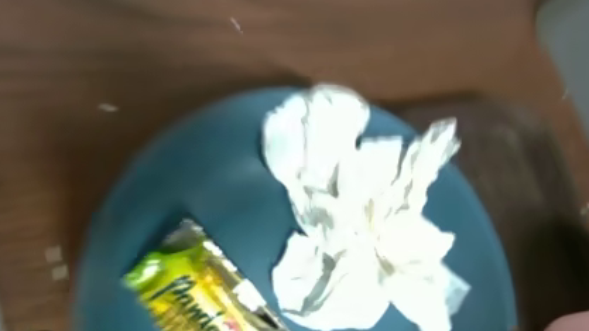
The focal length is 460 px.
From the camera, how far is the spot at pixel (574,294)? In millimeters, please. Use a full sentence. The range from the camera to the spot at pixel (574,294) is 297 mm.
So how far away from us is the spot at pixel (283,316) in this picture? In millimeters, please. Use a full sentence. From the lens, the spot at pixel (283,316) is about 237 mm away.
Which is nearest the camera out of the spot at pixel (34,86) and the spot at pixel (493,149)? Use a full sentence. The nearer to the camera, of the spot at pixel (34,86) and the spot at pixel (493,149), is the spot at pixel (34,86).
